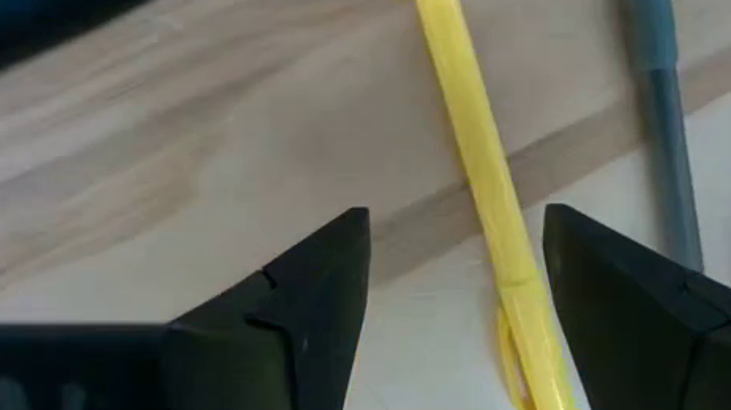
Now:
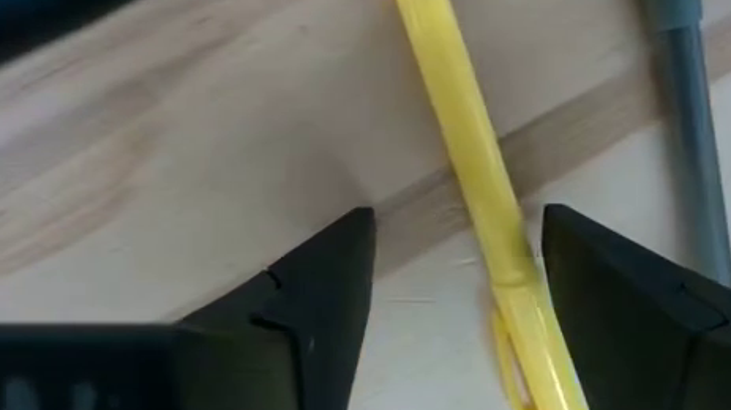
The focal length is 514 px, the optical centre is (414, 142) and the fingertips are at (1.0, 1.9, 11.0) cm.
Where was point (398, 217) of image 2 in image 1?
[414, 223]
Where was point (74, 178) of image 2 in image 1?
[146, 177]
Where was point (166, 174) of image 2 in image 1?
[222, 180]
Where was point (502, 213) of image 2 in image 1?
[509, 218]
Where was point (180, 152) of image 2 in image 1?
[237, 159]
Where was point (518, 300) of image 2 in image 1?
[521, 299]
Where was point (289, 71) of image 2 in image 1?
[332, 95]
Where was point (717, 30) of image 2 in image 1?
[690, 73]
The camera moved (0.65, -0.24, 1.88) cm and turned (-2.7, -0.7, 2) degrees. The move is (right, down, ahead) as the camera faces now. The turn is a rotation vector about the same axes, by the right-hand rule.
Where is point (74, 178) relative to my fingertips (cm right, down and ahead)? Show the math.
Match in image 1: (146, 177)
Lens distortion: small
Corrected for the turn = (146, 177) rotated by (2.7, 0.7, -2) degrees = (156, 162)
Shift in x = 156 - 74 = 82 px
Pixels from centre = 156 - 414 = -258 px
Depth = (focal length * move right - pixels from centre * move ahead) / shift = (514 * 0.65 - (-258) * 1.88) / 82 = (334.1 - (-485.04)) / 82 = 819.14 / 82 = 10.0 cm
Right of the camera = (x - centre x) * depth / focal length = (74 - 414) * 10.0 / 514 = -6.6 cm
Down from the camera = (y - centre y) * depth / focal length = (178 - 142) * 10.0 / 514 = 0.7 cm
From the fingertips = (right, down, depth) - fingertips = (-6.6, 0.7, 10.0) - (1.0, 1.9, 11.0) = (-7.6, -1.2, -1.0) cm
Would the fingertips close on that exact spot? no
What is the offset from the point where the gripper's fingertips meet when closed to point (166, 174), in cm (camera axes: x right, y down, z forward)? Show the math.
Match in image 1: (222, 180)
Lens distortion: small
Corrected for the turn = (222, 180) rotated by (2.7, 0.7, -2) degrees = (231, 162)
Shift in x = 231 - 166 = 65 px
Pixels from centre = 231 - 414 = -183 px
Depth = (focal length * move right - pixels from centre * move ahead) / shift = (514 * 0.65 - (-183) * 1.88) / 65 = (334.1 - (-344.04)) / 65 = 678.14 / 65 = 10.4 cm
Right of the camera = (x - centre x) * depth / focal length = (166 - 414) * 10.4 / 514 = -5.0 cm
Down from the camera = (y - centre y) * depth / focal length = (174 - 142) * 10.4 / 514 = 0.6 cm
From the fingertips = (right, down, depth) - fingertips = (-5.0, 0.6, 10.4) - (1.0, 1.9, 11.0) = (-6.0, -1.3, -0.6) cm
Would the fingertips close on that exact spot? no
